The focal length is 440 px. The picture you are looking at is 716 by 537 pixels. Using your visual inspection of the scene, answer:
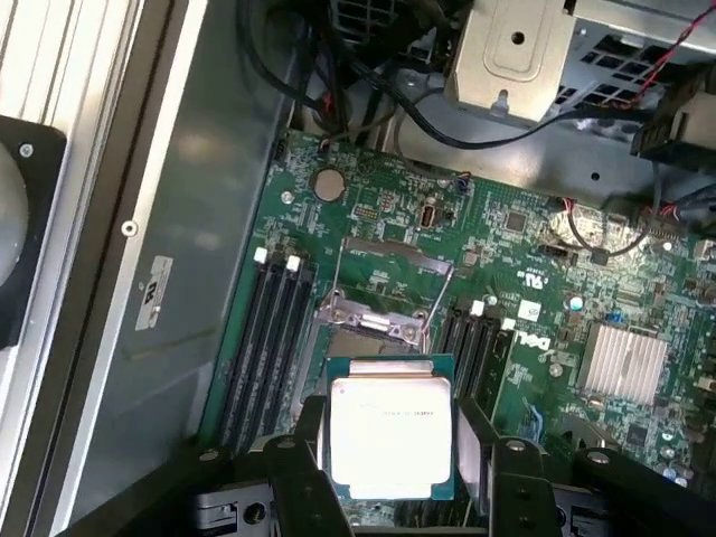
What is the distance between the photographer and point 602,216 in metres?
0.28

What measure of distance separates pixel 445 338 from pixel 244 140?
16.9 cm

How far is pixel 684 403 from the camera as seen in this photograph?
0.28 metres

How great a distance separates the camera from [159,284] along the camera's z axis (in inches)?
7.06

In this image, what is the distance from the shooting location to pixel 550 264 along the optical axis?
28.4 centimetres

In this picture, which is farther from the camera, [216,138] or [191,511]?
[216,138]

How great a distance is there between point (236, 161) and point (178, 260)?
0.07m

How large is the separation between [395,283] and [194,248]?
130 millimetres

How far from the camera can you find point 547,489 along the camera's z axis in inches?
3.22

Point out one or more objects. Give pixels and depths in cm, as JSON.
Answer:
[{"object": "cpu socket", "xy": [380, 303], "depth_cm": 28.6}, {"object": "green motherboard", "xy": [526, 257], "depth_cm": 28.5}]

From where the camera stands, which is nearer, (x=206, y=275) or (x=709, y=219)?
(x=206, y=275)

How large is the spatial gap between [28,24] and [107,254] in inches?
11.56

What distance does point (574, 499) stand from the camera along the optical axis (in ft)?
0.30

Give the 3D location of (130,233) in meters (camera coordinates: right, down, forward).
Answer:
(-0.070, -0.012, 0.135)

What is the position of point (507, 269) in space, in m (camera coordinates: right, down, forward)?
(0.097, -0.003, 0.285)

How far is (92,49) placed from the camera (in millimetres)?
312

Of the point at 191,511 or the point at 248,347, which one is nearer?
the point at 191,511

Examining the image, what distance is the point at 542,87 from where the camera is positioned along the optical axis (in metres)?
0.20
